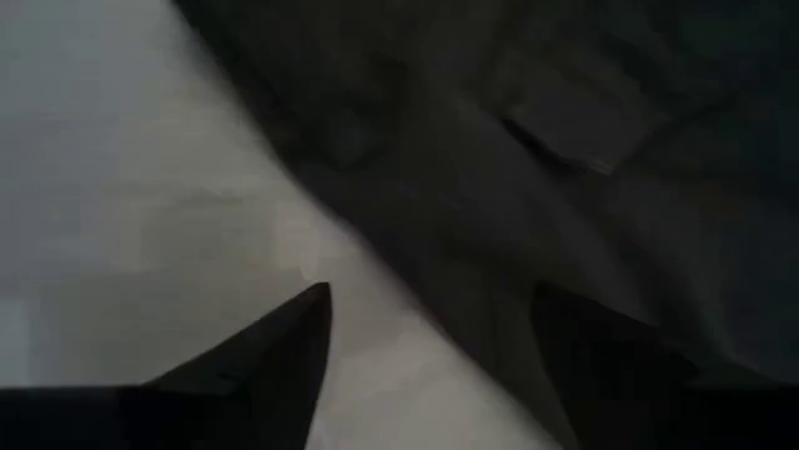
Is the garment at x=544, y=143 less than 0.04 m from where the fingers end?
no
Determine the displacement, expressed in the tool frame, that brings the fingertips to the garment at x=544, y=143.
right: 0.042 m, then up: 0.034 m, then forward: 0.055 m
